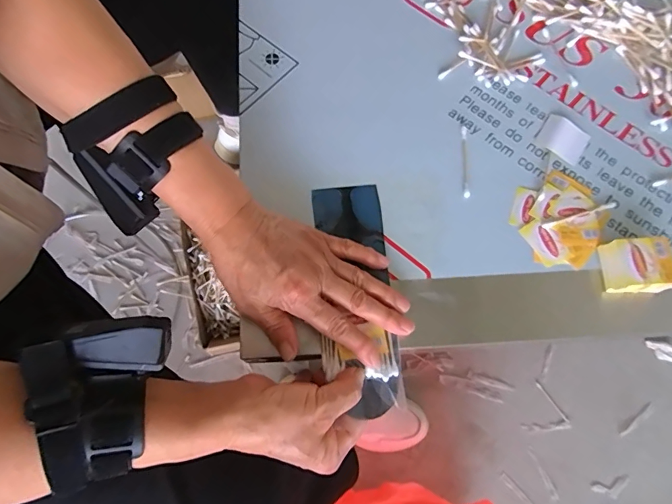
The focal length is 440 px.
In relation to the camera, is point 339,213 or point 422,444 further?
point 422,444

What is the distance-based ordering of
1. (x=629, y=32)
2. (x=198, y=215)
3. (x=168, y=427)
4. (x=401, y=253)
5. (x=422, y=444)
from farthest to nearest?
(x=422, y=444), (x=629, y=32), (x=401, y=253), (x=198, y=215), (x=168, y=427)

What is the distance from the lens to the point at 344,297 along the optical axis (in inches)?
13.42

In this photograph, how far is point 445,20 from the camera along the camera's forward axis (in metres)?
0.465

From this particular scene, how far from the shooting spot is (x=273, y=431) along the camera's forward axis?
284 mm

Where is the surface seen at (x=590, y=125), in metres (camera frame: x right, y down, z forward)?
(0.245, -0.122, 0.430)

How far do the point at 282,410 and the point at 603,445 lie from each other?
729 mm

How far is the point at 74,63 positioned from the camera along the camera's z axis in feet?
0.863

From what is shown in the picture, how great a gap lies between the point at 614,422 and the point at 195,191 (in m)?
0.828

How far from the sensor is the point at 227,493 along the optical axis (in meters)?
0.296

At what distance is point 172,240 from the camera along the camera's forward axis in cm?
84.7

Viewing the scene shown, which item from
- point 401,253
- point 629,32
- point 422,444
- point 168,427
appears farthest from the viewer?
point 422,444

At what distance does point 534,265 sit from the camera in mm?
381

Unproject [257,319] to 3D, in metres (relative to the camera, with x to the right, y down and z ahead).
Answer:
(-0.061, 0.052, 0.336)

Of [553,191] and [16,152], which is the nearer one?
[16,152]

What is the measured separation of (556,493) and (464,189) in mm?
626

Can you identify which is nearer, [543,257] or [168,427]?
[168,427]

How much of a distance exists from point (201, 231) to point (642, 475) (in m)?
0.852

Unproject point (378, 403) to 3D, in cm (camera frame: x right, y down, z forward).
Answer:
(3.3, 11.7, 34.1)

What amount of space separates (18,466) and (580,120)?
20.29 inches

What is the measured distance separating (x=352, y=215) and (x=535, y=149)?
18.6 centimetres

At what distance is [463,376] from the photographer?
0.796 metres

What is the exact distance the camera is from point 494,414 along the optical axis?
782mm
